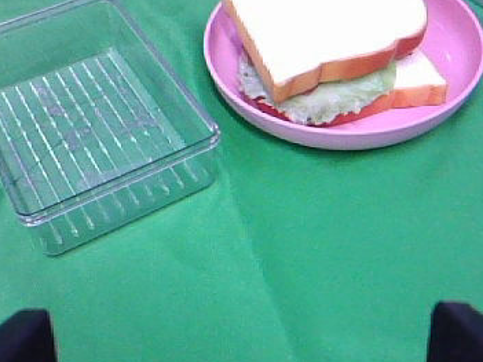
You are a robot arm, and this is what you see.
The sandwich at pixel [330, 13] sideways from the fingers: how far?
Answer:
To be in line with the sandwich at pixel [330, 13], the fingertips should slide 2.9 in right.
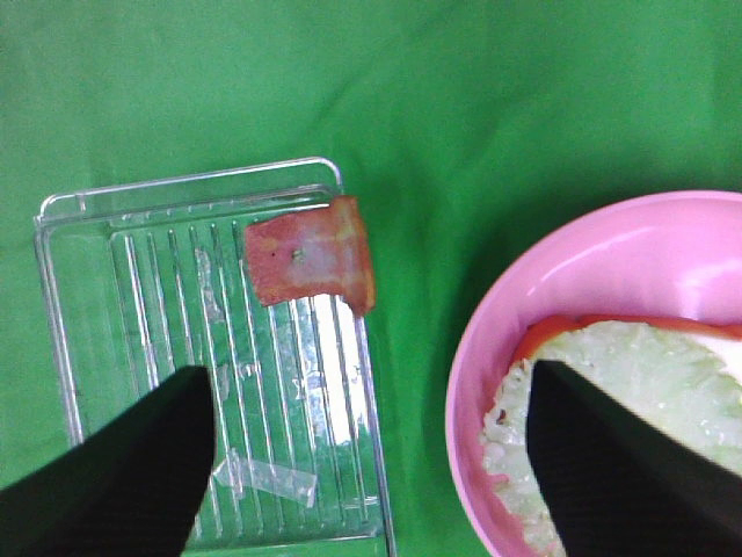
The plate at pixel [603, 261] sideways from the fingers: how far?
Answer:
To be in line with the plate at pixel [603, 261], the fingertips should slide 4.4 in right.
